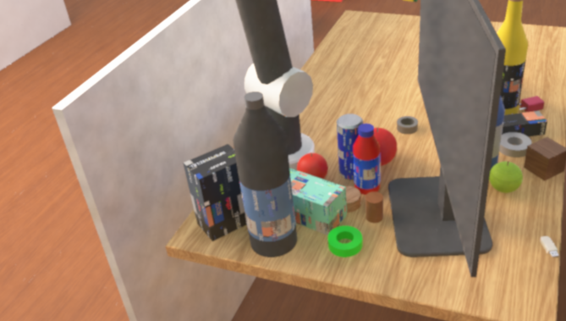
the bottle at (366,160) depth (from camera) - 118.1 cm.
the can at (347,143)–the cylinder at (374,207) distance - 15.0 cm.
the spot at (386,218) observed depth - 116.9 cm.
